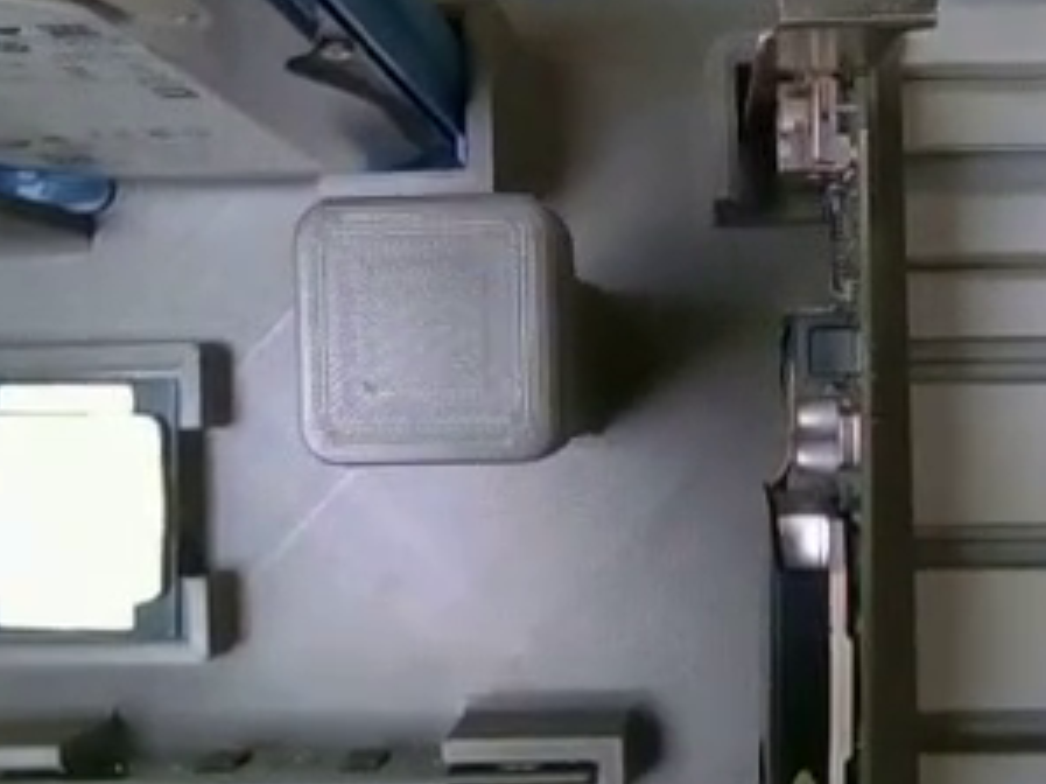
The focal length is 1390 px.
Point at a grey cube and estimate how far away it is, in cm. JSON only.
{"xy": [439, 323], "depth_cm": 14.8}
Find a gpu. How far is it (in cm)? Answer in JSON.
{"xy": [830, 516], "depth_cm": 21.5}
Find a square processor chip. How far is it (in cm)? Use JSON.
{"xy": [68, 523], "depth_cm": 27.4}
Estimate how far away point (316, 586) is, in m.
0.288
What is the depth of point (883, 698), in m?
0.284
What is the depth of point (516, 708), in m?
0.288
